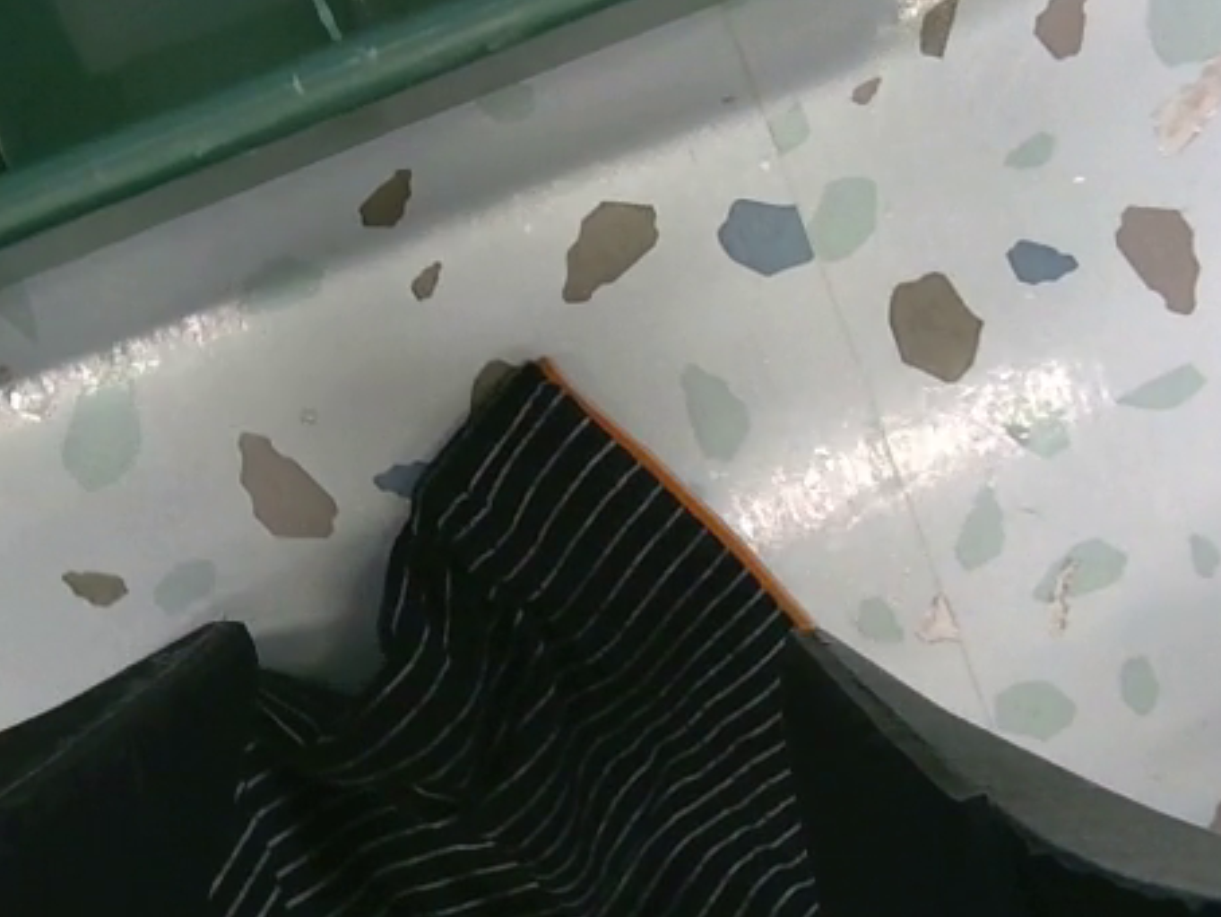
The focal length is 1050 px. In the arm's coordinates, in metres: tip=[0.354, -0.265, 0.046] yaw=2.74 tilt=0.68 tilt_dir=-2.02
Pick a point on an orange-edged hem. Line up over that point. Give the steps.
Orange-edged hem: pixel (703, 512)
Going straight down, the gripper lands at: (516, 606)
Gap right in the picture ≈ 0.032 m
Gap up in the picture ≈ 0.015 m
Picture right, in the arm's axes = (cos(yaw), sin(yaw)) = (cos(2.74), sin(2.74)) = (-0.920, 0.391)
Picture up, in the arm's axes = (-sin(yaw), cos(yaw)) = (-0.391, -0.920)
Move = gap right × picture right + gap up × picture up = 0.032 × (-0.920, 0.391) + 0.015 × (-0.391, -0.920) = (-0.035, -0.001) m
Target = tip + move = (0.354, -0.265) + (-0.035, -0.001) = (0.319, -0.266) m
Distance to move = √((-0.035)² + (-0.001)²) = 0.035 m
Lined up before moving (within 0.02 m)? 0.035 ≥ 0.02, so no
